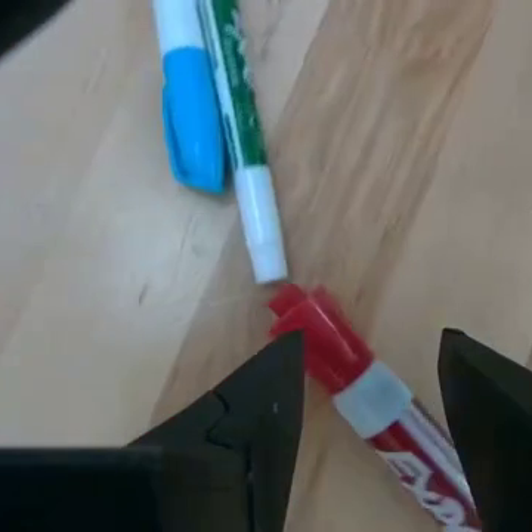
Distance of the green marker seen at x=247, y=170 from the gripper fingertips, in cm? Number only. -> 5.8
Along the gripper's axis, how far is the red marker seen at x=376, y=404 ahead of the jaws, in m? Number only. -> 0.007
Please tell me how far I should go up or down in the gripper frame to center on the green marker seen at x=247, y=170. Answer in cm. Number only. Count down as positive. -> -3.7
